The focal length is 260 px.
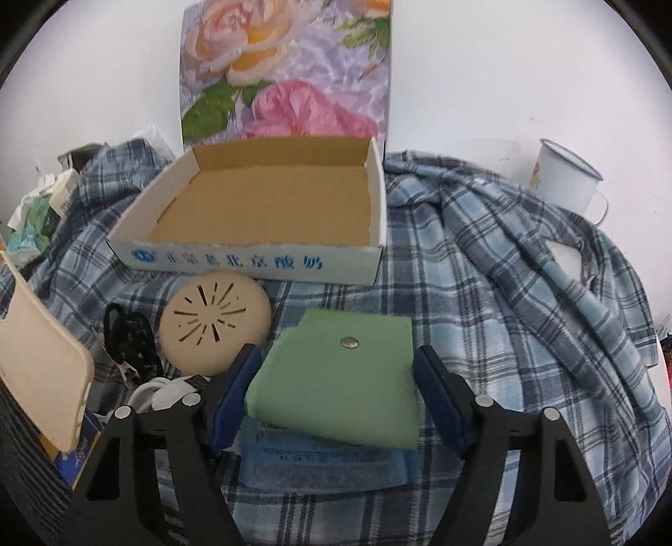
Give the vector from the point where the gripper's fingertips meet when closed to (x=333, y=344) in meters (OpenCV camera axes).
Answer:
(-0.002, -0.003, 0.006)

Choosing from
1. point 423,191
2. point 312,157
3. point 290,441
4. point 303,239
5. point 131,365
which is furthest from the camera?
point 312,157

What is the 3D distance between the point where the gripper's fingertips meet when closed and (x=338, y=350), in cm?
0.2

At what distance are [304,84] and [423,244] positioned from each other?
0.231m

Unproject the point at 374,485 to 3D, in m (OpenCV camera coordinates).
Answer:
(0.017, 0.088, 0.085)

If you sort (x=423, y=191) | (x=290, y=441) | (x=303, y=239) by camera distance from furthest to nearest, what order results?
(x=423, y=191) > (x=303, y=239) > (x=290, y=441)

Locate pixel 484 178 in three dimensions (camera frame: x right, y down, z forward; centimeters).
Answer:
(16.4, -11.3, 23.5)

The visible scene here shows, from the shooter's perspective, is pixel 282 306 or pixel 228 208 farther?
pixel 228 208

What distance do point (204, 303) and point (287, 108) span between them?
250mm

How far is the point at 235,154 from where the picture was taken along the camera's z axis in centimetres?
28.2

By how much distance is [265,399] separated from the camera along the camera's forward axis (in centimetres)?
9.9

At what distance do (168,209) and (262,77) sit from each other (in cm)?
20.0

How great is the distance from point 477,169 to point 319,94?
206mm

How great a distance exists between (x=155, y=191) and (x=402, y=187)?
270 mm

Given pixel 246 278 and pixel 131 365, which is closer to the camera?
pixel 131 365

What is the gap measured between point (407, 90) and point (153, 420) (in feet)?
1.340

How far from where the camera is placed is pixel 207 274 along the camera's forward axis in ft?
0.568

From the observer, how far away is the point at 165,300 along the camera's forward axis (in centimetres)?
16.7

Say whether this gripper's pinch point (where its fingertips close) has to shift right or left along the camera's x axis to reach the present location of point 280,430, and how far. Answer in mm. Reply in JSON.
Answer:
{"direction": "left", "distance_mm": 25}

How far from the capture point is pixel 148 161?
305mm

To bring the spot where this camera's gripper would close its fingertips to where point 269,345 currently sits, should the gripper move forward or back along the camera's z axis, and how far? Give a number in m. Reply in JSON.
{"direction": "forward", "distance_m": 0.025}

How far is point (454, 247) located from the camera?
0.195 meters

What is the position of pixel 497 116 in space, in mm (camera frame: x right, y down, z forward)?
(240, -244, 268)

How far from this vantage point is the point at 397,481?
0.086 m

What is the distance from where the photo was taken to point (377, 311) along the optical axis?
172 millimetres

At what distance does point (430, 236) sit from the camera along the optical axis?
0.703 feet

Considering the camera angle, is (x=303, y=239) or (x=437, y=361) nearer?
(x=437, y=361)
